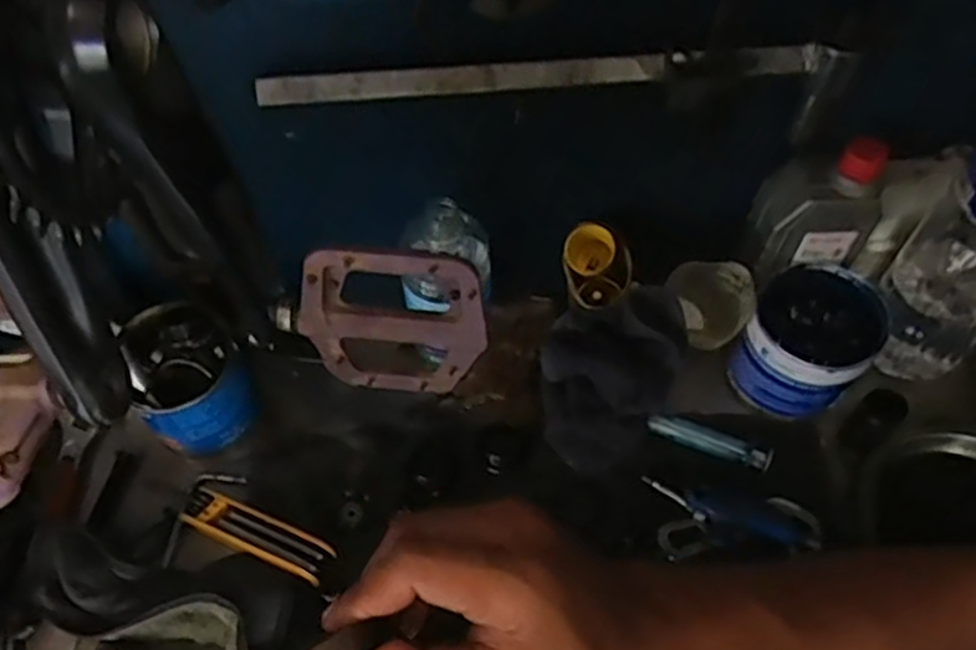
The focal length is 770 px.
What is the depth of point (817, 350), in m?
0.601
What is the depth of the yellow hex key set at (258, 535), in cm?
62.4
